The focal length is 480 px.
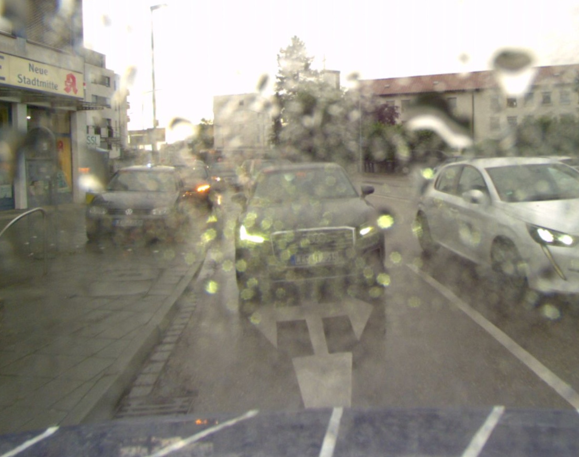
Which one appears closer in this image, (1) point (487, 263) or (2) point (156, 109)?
(1) point (487, 263)

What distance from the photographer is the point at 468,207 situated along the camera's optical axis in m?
5.31

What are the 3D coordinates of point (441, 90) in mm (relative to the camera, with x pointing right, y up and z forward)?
(18455, 16584, 54037)

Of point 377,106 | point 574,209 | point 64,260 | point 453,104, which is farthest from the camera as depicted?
point 453,104

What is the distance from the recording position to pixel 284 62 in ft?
195

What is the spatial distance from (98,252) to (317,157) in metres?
43.1

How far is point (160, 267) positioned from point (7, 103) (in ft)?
29.3

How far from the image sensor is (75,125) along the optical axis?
16.3 m

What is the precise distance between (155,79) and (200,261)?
14.6m

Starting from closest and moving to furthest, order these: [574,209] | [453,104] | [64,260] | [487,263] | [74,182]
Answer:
[574,209], [487,263], [64,260], [74,182], [453,104]

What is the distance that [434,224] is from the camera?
261 inches

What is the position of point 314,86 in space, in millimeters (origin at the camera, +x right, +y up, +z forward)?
(2684, 13864, 45032)

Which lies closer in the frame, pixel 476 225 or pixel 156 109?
pixel 476 225

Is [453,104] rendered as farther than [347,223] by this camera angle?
Yes

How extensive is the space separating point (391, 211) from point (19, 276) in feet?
30.3

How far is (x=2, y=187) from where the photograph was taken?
14261 mm

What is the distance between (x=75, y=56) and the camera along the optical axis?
52.6 feet

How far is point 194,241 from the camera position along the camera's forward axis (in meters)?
10.7

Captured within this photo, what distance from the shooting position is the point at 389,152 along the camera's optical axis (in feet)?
132

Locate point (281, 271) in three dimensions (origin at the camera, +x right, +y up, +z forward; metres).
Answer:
(-0.05, -0.42, 5.10)

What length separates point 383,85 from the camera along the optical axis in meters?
59.6

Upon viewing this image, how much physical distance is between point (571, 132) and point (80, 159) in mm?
33067

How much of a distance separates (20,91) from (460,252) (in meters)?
13.1
